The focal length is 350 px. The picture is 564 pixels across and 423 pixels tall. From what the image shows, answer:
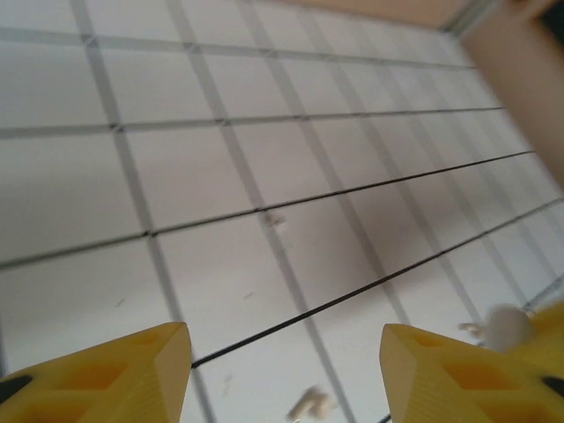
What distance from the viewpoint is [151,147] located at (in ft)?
0.977

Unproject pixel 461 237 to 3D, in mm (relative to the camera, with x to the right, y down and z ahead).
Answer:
(226, 30, 432)

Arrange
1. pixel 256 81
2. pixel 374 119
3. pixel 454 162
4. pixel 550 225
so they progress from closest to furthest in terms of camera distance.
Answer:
pixel 256 81, pixel 374 119, pixel 454 162, pixel 550 225

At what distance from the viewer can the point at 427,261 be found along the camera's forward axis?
39.3 centimetres

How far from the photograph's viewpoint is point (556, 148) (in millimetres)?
662

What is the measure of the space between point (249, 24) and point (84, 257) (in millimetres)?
348

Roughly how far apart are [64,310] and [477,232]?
45.8 cm

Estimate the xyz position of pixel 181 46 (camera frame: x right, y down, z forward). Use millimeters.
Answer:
(-104, -178, 368)

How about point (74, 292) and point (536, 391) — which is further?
point (74, 292)

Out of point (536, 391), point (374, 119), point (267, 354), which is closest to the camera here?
point (536, 391)

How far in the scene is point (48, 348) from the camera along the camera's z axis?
207 millimetres

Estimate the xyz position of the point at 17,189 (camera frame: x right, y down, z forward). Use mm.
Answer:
(-181, -17, 238)

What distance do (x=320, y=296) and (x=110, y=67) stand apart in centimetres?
28.1

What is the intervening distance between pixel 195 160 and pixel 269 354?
0.175m

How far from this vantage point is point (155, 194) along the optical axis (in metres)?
0.281

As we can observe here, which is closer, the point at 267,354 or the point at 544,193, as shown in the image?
the point at 267,354

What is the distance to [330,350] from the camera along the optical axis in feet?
0.939

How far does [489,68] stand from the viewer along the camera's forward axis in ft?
2.405

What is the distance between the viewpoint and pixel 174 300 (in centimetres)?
25.0

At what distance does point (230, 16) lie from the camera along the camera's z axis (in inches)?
16.79

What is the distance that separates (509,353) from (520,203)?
1.455ft

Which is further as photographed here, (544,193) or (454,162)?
(544,193)

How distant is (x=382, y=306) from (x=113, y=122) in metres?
0.292
